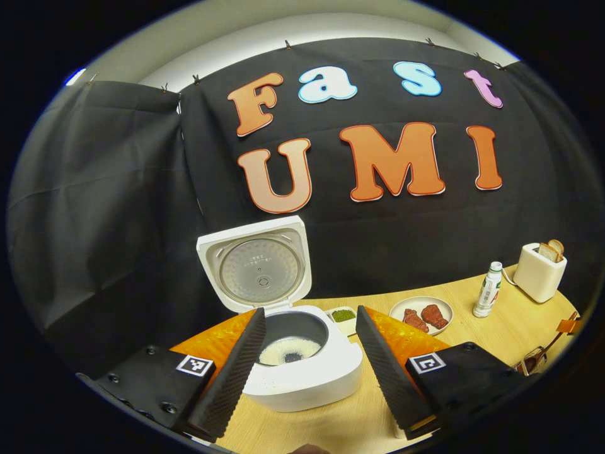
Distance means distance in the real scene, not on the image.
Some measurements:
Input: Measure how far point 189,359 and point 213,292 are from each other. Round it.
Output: Roughly 96 centimetres
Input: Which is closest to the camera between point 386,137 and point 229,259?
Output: Point 229,259
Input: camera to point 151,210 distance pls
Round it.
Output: Roughly 64 centimetres
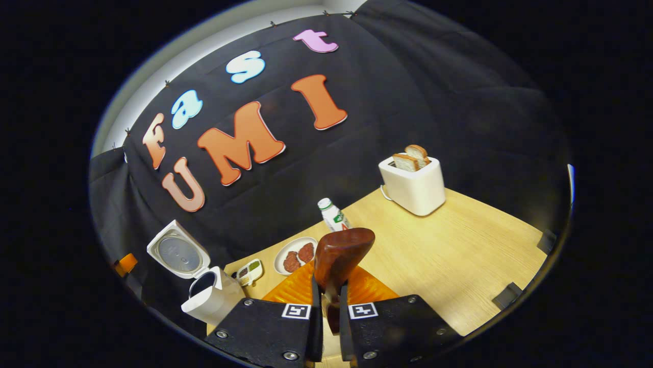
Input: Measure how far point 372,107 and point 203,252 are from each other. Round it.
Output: Roughly 98 centimetres
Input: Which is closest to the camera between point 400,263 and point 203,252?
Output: Point 400,263
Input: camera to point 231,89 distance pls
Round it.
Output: Roughly 51 centimetres
